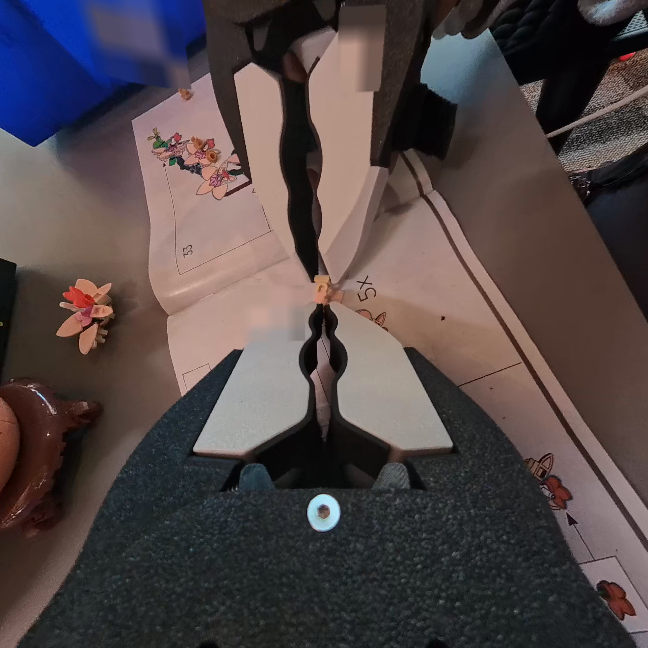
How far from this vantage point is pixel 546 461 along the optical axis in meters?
0.111

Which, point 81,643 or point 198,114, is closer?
point 81,643

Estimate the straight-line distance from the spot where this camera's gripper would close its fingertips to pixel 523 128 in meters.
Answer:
0.147

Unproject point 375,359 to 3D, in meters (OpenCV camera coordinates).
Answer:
(0.017, 0.012, 0.090)

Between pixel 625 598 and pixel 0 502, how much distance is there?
0.897 ft

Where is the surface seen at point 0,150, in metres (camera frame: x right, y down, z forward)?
(-0.328, -0.176, 0.276)

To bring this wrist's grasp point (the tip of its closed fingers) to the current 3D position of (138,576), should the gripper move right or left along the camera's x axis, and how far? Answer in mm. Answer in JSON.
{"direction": "left", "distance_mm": 29}

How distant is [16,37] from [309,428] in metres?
0.324

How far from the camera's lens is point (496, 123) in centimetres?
15.4

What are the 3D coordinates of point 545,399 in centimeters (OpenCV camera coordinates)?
(9.5, 3.2, 11.6)

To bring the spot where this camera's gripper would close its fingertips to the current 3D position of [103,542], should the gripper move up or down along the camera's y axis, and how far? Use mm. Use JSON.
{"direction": "down", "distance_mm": 49}

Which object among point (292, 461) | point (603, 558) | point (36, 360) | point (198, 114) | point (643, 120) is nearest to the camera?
point (292, 461)

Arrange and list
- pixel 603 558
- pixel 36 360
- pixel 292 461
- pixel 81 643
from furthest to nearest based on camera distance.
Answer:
pixel 36 360 > pixel 603 558 > pixel 292 461 > pixel 81 643

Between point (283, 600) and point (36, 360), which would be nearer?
point (283, 600)

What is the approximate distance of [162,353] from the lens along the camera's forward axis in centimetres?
16.9

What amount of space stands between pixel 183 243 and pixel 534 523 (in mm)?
208

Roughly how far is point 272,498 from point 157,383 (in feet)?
0.477

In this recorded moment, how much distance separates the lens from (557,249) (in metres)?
0.130

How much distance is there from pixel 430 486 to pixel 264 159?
5.32 inches

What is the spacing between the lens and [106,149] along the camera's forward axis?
23.4 cm

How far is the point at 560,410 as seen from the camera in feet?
0.375

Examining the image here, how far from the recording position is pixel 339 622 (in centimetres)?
3.8

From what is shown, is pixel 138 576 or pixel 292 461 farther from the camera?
pixel 292 461

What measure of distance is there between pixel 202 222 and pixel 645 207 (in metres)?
0.291

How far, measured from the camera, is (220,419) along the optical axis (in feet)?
0.235

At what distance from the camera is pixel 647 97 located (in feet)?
2.766

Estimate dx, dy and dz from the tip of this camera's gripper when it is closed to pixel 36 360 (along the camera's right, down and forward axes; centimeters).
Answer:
(-20.4, 3.5, 4.9)
